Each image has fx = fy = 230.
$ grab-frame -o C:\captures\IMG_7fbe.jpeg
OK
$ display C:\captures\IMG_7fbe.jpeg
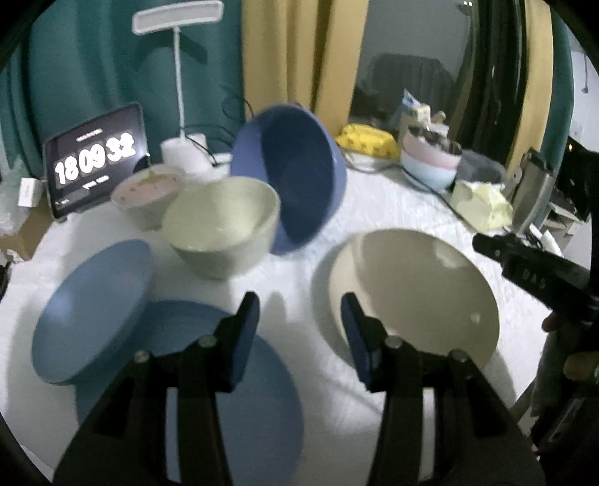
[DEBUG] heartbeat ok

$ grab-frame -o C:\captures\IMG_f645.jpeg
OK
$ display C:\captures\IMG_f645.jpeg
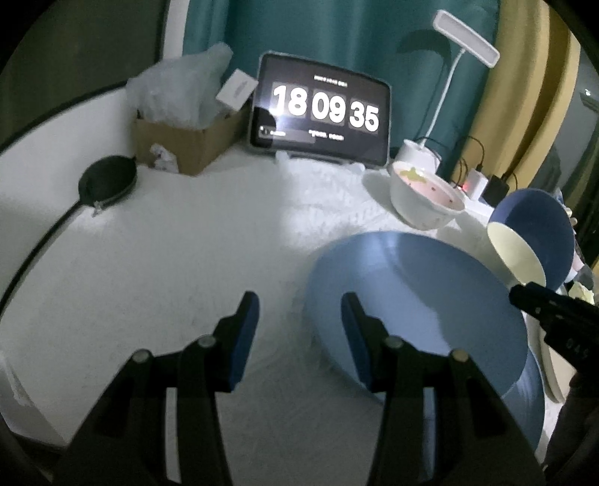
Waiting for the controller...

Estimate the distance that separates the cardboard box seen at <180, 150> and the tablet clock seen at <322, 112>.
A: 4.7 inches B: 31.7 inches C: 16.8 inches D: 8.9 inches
D
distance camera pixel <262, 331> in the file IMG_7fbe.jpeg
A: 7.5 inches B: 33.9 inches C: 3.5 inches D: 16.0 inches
A
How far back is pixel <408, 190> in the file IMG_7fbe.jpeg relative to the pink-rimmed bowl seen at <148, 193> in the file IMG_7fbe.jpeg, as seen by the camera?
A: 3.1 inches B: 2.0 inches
A
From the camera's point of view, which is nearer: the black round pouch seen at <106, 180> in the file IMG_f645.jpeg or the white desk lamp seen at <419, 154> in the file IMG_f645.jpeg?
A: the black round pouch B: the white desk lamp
A
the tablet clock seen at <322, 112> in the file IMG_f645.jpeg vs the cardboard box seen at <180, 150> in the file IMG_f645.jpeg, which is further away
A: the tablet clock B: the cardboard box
A
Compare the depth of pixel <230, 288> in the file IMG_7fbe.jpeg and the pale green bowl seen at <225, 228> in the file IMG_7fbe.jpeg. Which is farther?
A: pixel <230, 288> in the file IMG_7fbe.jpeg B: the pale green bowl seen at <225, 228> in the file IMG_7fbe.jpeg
B
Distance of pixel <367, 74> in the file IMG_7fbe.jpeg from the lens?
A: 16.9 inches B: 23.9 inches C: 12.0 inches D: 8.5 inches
B
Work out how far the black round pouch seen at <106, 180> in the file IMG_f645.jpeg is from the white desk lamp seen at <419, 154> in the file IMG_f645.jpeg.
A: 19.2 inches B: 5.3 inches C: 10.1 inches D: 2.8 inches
A
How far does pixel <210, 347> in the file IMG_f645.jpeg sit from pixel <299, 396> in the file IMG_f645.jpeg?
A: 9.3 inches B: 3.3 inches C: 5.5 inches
B
